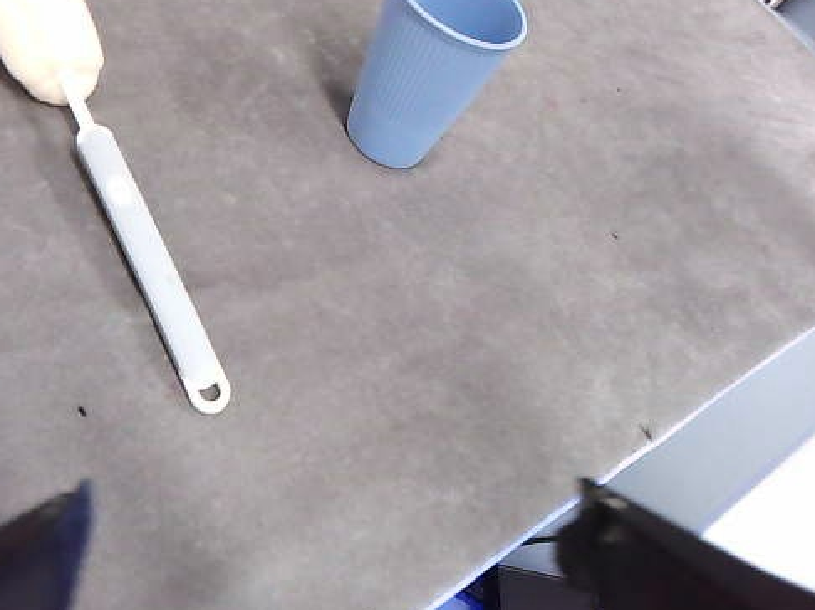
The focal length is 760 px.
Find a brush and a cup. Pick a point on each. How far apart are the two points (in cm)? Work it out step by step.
Brush: at (113, 185), depth ≈ 38.3 cm
Cup: at (431, 59), depth ≈ 42.2 cm
Offset in the image plane ≈ 18.2 cm
Depth offset = 42.2 − 38.3 = 3.9 cm
Distance = √(offset in the image plane² + depth offset²) = √(18.2² + 3.9²) = 18.6 cm
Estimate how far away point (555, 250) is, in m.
0.511
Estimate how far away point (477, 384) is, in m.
0.423
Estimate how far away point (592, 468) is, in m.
0.420
